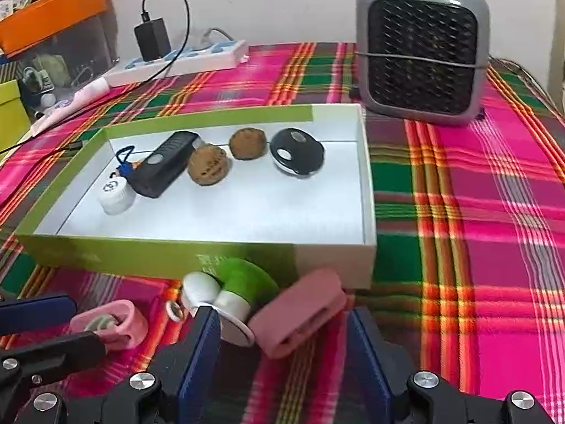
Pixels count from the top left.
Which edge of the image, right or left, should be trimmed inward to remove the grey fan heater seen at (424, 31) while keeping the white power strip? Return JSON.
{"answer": "right"}
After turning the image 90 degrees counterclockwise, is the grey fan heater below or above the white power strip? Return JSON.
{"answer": "above"}
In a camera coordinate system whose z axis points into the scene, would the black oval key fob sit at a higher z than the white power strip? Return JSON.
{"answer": "no"}
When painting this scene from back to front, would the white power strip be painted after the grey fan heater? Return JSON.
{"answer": "no"}
